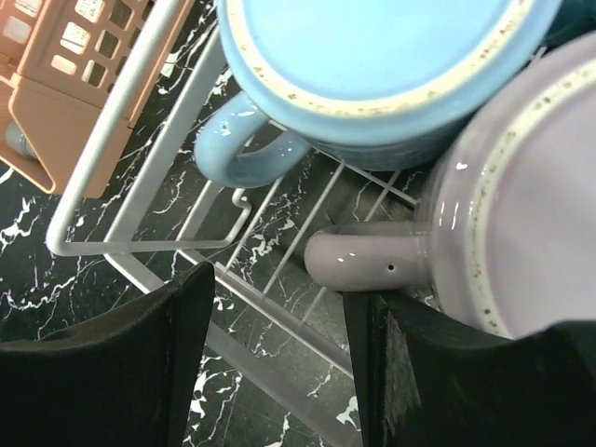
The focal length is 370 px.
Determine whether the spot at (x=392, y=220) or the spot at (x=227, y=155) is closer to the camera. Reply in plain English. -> I'd say the spot at (x=227, y=155).
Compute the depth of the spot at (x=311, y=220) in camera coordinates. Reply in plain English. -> Roughly 9.5 in from the viewpoint.
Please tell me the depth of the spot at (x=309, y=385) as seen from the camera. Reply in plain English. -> It's about 9.4 in away.
